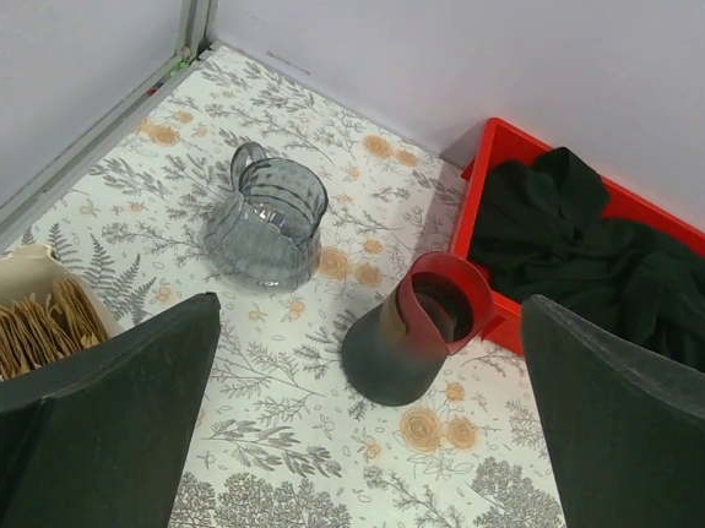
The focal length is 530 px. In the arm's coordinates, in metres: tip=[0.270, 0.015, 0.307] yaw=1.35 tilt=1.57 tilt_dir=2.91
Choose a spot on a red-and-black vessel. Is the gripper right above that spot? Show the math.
Red-and-black vessel: at (421, 326)
Spot straight below the gripper: (220, 523)
Error right in the picture ≈ 0.104 m
Error up in the picture ≈ 0.115 m
Picture right, in the arm's axes = (cos(yaw), sin(yaw)) = (cos(1.35), sin(1.35)) = (0.219, 0.976)
Picture up, in the arm's axes = (-sin(yaw), cos(yaw)) = (-0.976, 0.219)
Move = error right × picture right + error up × picture up = 0.104 × (0.219, 0.976) + 0.115 × (-0.976, 0.219) = (-0.089, 0.127) m
Goal = tip + move = (0.270, 0.015) + (-0.089, 0.127) = (0.181, 0.142) m
Length of the move = √((-0.089)² + 0.127²) = 0.155 m
Lined up (within 0.02 m)? 0.155 ≥ 0.02, so no
